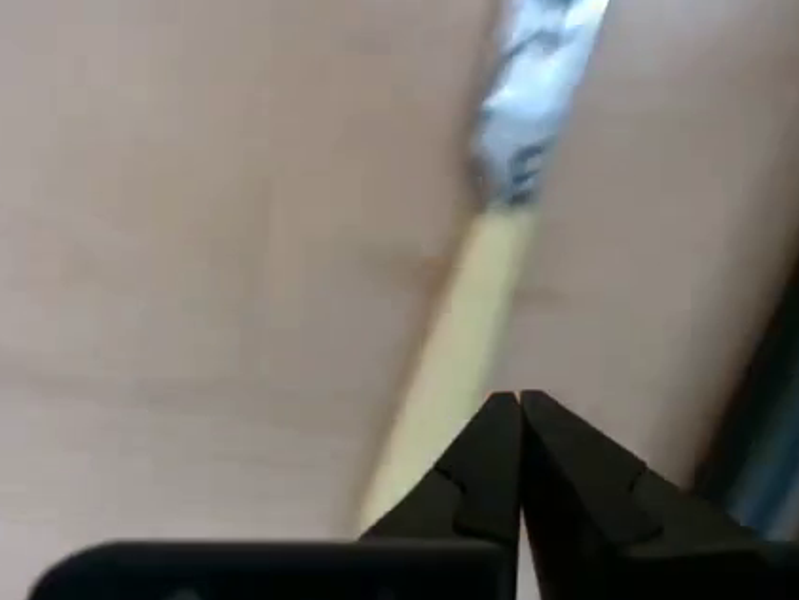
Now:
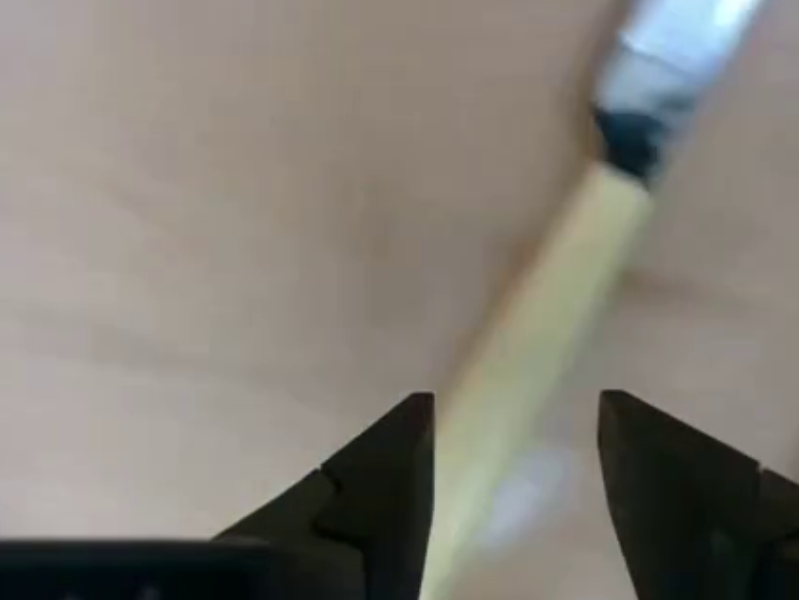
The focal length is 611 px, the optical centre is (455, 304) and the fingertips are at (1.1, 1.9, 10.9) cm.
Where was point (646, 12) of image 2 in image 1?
[498, 82]
